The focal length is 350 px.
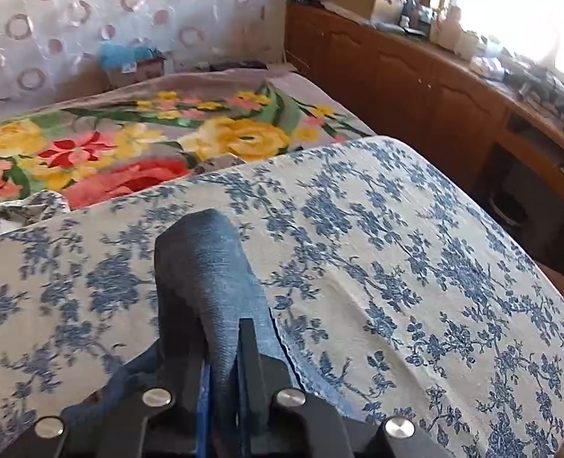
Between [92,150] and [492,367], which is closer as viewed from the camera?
[492,367]

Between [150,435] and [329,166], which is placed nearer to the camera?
[150,435]

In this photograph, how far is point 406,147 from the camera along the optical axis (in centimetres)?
52.6

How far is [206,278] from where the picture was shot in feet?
0.36

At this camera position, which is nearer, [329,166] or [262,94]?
[329,166]

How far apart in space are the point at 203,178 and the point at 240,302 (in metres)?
0.31

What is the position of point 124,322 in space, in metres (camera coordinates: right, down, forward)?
(-0.126, 0.076, 0.256)

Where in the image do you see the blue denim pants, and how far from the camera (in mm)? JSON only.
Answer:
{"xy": [210, 270], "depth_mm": 113}

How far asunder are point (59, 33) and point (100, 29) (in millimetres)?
226

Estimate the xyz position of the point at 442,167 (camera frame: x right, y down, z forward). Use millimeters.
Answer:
(732, -278, 1460)

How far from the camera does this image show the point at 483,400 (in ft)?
0.81

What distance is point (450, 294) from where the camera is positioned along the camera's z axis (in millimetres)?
328

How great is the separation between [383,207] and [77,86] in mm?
1849

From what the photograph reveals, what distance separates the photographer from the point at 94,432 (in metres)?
0.06

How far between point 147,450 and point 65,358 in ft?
0.73

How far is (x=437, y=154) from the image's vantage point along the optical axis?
57.46 inches

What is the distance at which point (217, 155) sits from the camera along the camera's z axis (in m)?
0.93

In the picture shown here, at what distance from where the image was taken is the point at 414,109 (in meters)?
1.49

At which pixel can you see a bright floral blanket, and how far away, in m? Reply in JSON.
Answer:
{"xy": [139, 145], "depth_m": 0.922}

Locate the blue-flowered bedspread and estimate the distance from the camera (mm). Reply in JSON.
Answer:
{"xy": [430, 270], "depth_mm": 347}
